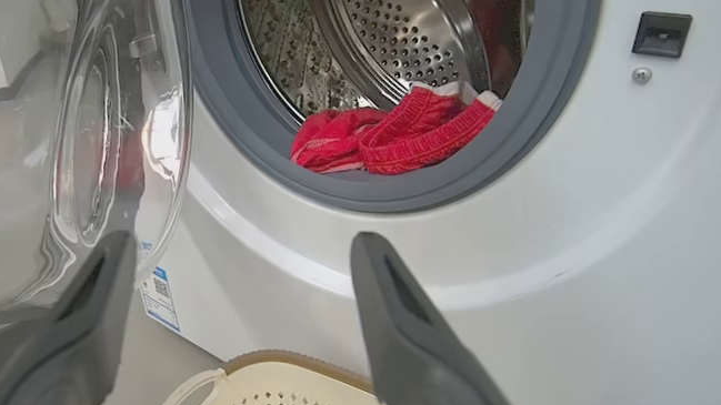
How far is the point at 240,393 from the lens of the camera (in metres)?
0.526

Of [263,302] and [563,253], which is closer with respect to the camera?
[563,253]

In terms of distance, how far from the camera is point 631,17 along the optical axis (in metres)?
0.313

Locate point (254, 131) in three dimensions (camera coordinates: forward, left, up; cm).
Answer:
(48.4, 9.6, 6.4)

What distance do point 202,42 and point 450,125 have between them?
223mm

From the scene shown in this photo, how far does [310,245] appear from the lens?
0.510 meters

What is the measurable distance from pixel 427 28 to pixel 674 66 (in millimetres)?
444

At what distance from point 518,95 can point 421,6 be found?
1.328 ft

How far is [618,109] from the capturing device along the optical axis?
33.8cm

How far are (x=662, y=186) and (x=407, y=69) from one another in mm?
454

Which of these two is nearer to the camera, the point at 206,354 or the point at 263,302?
the point at 263,302

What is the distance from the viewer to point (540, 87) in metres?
0.348

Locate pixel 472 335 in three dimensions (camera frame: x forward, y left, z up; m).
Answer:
(0.440, -0.078, -0.098)

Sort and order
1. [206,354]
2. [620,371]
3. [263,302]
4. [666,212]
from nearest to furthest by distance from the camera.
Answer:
1. [666,212]
2. [620,371]
3. [263,302]
4. [206,354]

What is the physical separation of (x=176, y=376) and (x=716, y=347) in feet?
1.778

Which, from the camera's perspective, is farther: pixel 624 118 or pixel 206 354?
pixel 206 354

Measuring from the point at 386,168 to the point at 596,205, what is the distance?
16.2cm

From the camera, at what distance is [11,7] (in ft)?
0.736

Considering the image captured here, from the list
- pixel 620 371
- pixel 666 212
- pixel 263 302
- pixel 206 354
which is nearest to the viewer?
pixel 666 212

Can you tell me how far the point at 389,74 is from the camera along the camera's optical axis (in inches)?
29.55

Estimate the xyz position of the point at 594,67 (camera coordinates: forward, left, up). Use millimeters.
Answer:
(334, -127, 76)

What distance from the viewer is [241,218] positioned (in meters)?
0.533

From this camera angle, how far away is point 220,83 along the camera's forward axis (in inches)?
18.71
